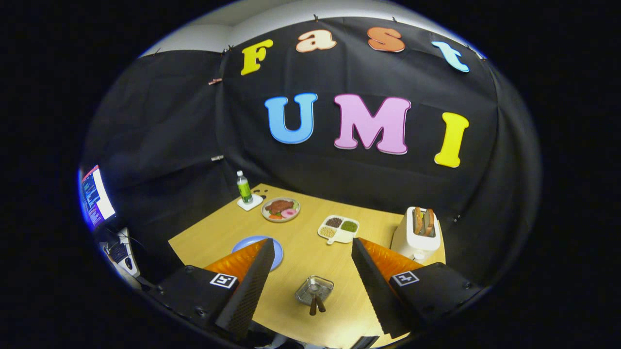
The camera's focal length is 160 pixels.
Prompt: please estimate depth for the table @ x=301, y=251
Answer in mm. Just the number.
Response: 528

Prompt: Which is nearer in depth, the surface at x=218, y=244 or the surface at x=431, y=198?
Response: surface at x=218, y=244

Prompt: Need depth of the surface at x=243, y=285 from the camera. Answer in mm. Just the number.
Response: 68

Prompt: Tell me which of the surface at x=219, y=119 and the surface at x=417, y=206 sits nearer to the lens.
Response: surface at x=417, y=206

